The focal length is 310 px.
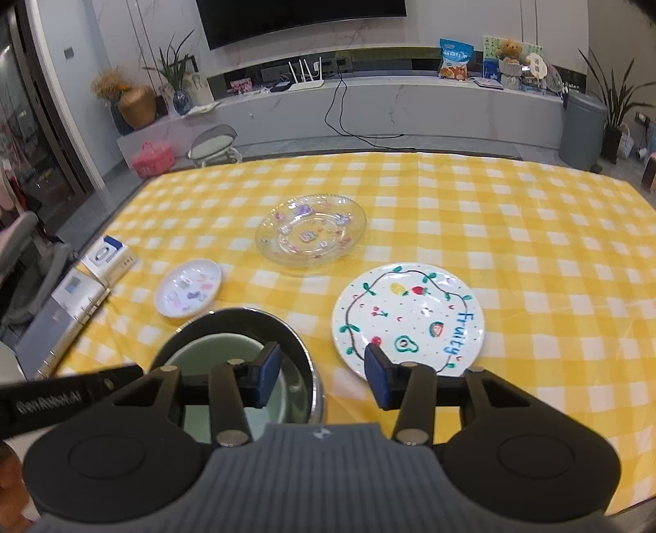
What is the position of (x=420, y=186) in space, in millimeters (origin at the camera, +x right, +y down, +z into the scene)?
(148, -138, 444)

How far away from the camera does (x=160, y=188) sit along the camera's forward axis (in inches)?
24.34

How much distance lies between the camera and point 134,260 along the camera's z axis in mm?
432

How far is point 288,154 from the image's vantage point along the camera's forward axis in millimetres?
1557

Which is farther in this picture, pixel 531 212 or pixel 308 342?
pixel 531 212

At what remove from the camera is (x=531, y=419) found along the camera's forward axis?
0.178ft

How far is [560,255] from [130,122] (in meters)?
2.587

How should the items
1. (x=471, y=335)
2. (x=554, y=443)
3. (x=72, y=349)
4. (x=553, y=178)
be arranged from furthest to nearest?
(x=553, y=178) → (x=72, y=349) → (x=471, y=335) → (x=554, y=443)

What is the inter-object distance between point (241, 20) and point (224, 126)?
2.546 feet

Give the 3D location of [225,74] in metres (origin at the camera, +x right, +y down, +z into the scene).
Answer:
(-0.665, -1.364, 1.665)

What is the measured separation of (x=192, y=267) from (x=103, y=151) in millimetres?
2506

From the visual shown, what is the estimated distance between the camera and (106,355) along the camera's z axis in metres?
0.310

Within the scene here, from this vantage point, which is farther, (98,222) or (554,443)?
(98,222)

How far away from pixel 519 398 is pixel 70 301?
1.772 feet

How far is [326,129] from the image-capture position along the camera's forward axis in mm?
1590

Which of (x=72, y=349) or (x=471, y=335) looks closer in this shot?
(x=471, y=335)

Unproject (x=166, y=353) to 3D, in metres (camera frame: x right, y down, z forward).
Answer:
(-0.104, 0.051, 0.179)

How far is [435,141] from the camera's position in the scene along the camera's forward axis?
4.708 ft

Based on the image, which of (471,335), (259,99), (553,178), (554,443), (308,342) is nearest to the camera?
(554,443)

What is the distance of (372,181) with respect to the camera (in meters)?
0.473

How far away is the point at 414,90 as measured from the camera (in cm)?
132.1

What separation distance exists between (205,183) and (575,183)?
2.391ft

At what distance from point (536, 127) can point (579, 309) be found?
61.43 inches
